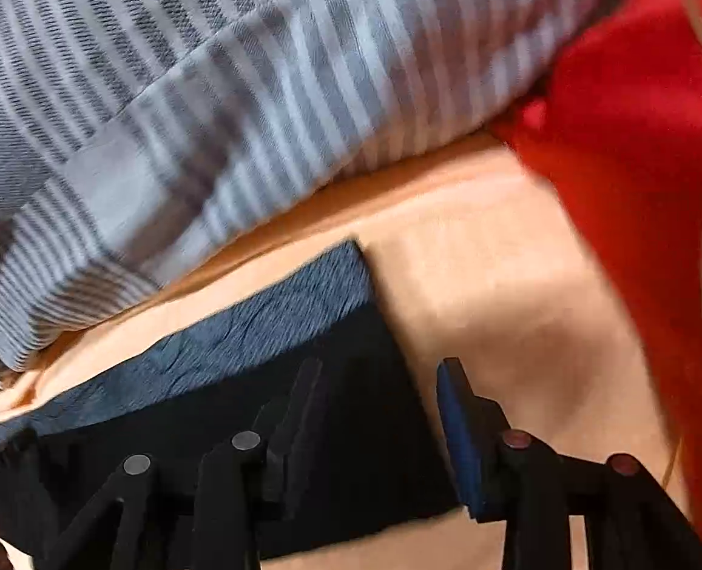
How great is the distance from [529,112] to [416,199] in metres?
0.089

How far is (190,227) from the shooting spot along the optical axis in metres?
0.208

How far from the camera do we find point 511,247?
0.654 ft

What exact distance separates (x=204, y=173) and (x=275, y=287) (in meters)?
0.086

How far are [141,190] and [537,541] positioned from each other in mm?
212

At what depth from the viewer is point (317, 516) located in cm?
18.2

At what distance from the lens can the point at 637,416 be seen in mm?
151

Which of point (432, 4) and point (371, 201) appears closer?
point (432, 4)

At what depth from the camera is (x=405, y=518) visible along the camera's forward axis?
0.170 m

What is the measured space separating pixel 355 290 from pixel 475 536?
0.157m

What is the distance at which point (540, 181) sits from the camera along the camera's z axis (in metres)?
0.204

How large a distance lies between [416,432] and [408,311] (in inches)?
2.65

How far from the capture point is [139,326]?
277mm

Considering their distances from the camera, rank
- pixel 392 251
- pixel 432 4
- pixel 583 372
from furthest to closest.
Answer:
pixel 392 251 > pixel 583 372 > pixel 432 4

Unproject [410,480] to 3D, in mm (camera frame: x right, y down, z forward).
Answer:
(29, 102, 174)

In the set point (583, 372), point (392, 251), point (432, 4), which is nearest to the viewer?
point (432, 4)

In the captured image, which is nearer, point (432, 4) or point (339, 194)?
point (432, 4)

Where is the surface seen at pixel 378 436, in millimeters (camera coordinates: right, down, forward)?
(14, 80, 185)

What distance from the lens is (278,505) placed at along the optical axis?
0.227 feet

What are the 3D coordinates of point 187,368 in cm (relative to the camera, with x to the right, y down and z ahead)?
(-11.5, 5.9, 24.1)

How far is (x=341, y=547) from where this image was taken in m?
0.178

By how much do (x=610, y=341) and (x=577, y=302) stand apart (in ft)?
0.098
